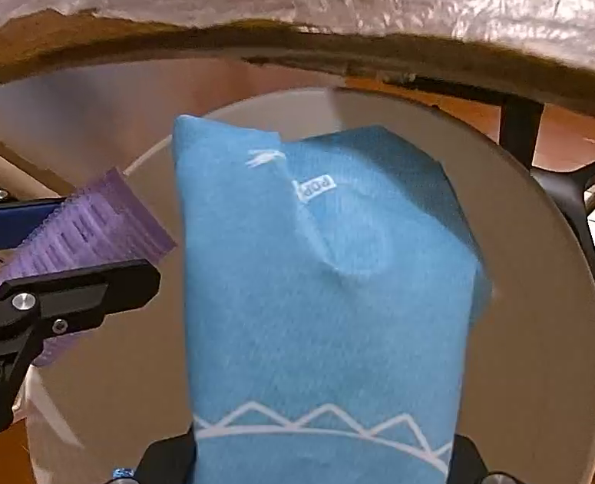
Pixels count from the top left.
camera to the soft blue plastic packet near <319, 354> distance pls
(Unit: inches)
3.0 inches
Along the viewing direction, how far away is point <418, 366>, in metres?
0.077 metres
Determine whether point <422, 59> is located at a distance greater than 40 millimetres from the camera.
yes
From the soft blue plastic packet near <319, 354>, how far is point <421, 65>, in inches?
2.4 inches
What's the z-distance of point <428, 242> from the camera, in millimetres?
87 millimetres
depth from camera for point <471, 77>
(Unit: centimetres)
8.8 centimetres
